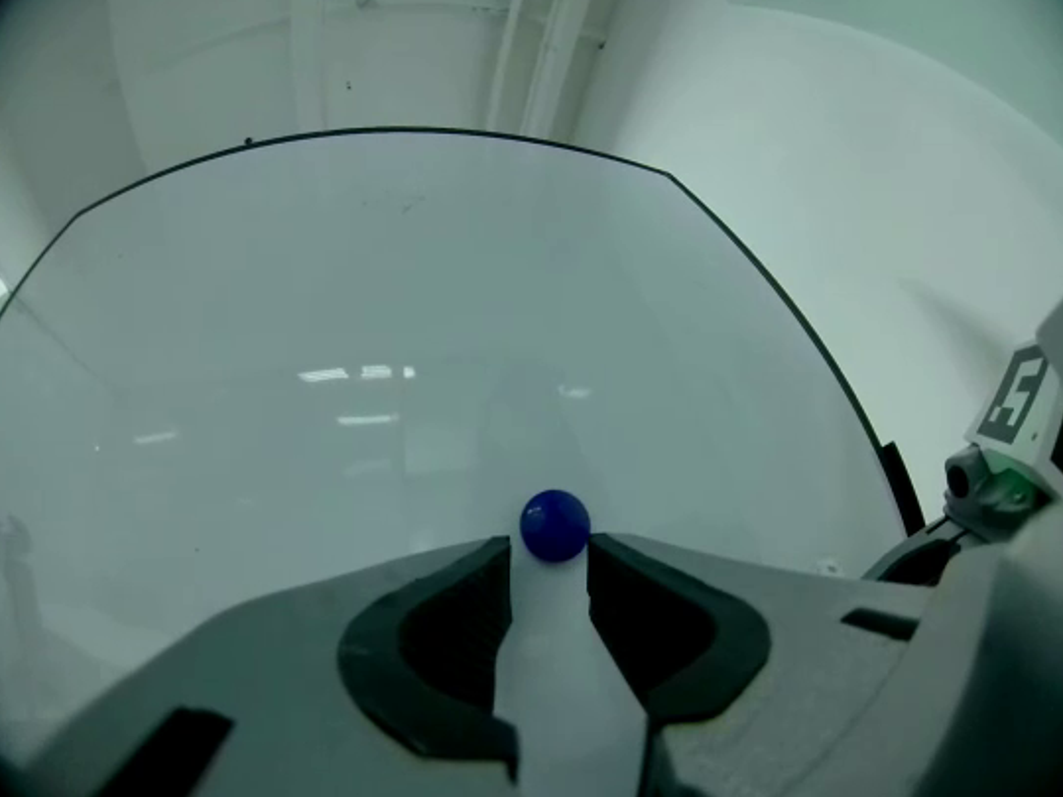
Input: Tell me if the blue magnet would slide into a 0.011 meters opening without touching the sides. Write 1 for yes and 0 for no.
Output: 0
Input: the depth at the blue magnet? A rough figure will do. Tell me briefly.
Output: The depth of the blue magnet is 0.11 meters.
